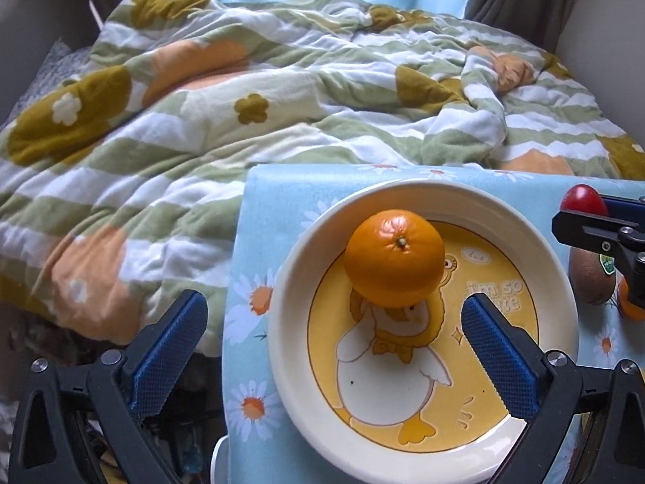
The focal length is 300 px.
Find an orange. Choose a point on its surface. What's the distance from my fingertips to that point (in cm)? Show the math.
Where the fingertips would meet: pixel (335, 285), depth: about 13.1 cm
Orange: pixel (393, 257), depth: about 15.2 cm
Forward = object depth - fingertip depth = 15.2 - 13.1 = 2.1 cm
Right of the fingertips: about 3.0 cm
Down from the fingertips: about -0.9 cm
Distance = sqrt(forward^2 + right^2 + down^2) = sqrt(2.1^2 + 3.0^2 + (-0.9)^2) = 3.8 cm
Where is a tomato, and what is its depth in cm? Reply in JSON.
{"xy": [582, 197], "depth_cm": 12.5}
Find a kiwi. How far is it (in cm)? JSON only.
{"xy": [587, 268], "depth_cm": 17.5}
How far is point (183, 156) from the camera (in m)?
0.511
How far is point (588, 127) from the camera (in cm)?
58.8
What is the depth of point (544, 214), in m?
0.237
